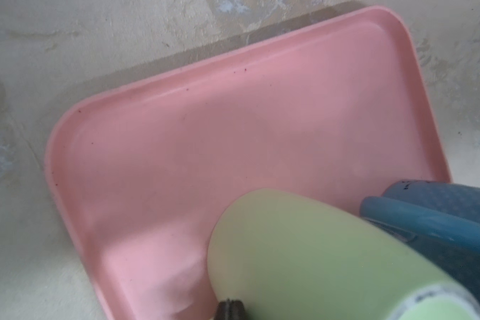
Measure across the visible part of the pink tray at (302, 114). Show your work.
Actual size ≈ 26.9 cm
Edges: (81, 259), (428, 102)
Apparent size = sqrt((428 - 81)^2 + (259 - 102)^2) = 381 px
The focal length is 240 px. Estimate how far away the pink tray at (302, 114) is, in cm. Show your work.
Depth = focal length * actual size / apparent size = 240 * 26.9 / 381 = 16.9 cm
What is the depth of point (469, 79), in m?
0.237
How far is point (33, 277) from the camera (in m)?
0.127
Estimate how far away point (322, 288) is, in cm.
7.3
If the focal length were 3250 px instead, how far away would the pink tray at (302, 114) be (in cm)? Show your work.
Depth = focal length * actual size / apparent size = 3250 * 26.9 / 381 = 229.5 cm
